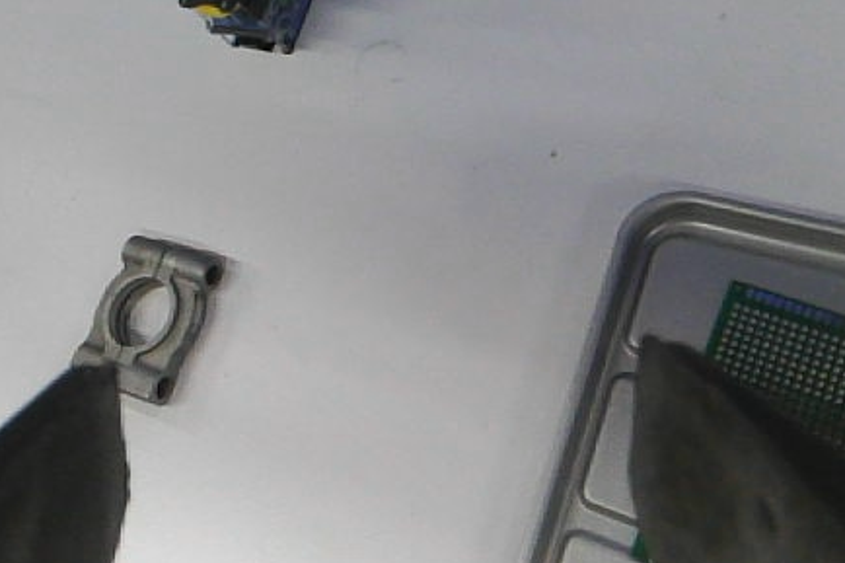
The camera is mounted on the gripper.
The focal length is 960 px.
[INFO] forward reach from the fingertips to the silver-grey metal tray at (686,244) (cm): 15.5
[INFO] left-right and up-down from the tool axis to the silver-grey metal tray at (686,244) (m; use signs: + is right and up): [0.091, -0.049]
